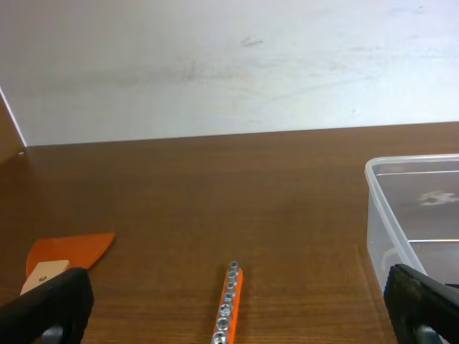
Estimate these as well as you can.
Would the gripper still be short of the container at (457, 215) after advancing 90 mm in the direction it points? yes
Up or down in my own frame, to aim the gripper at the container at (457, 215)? Move down.
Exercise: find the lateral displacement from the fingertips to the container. My estimate is 224 mm right.
